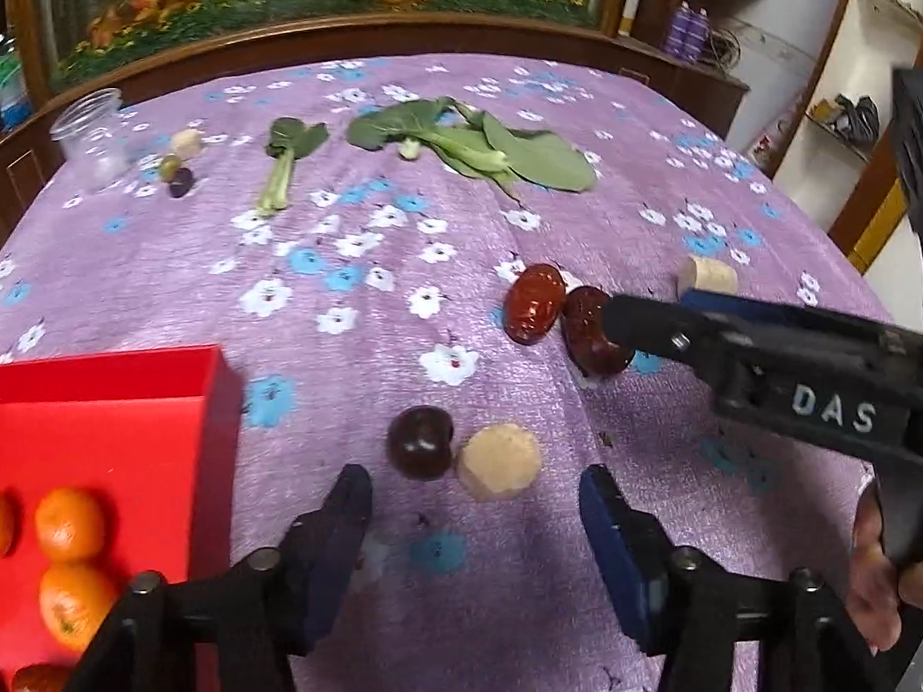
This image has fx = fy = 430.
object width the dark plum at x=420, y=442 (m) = 0.025
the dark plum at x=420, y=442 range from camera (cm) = 15.4
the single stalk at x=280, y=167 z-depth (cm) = 28.1
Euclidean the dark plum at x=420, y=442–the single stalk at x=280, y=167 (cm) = 25.1
